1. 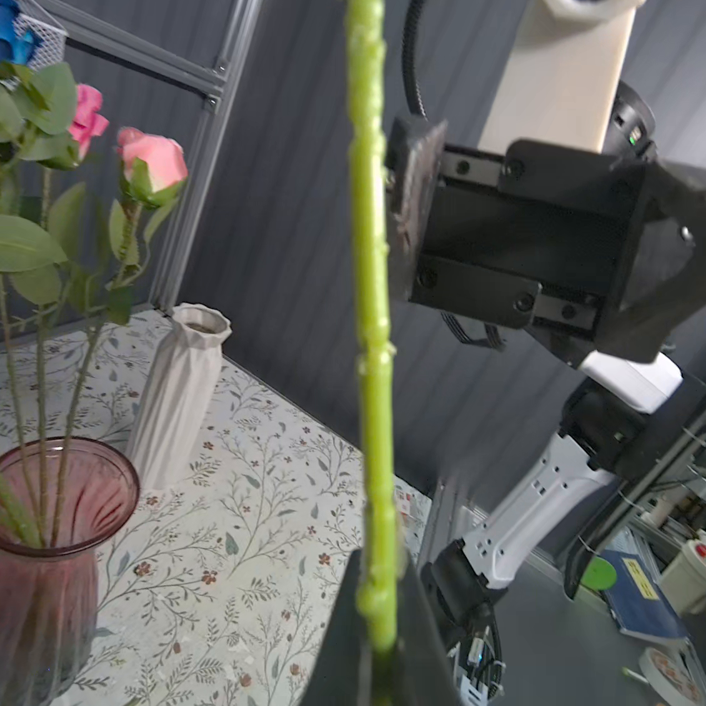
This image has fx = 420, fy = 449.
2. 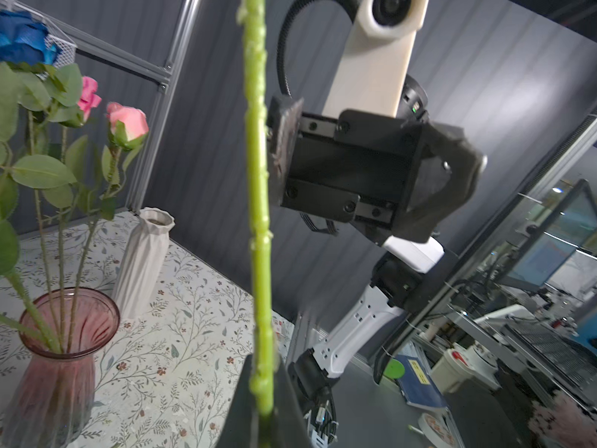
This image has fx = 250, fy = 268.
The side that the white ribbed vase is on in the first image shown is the left.
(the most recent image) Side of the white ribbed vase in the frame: left.
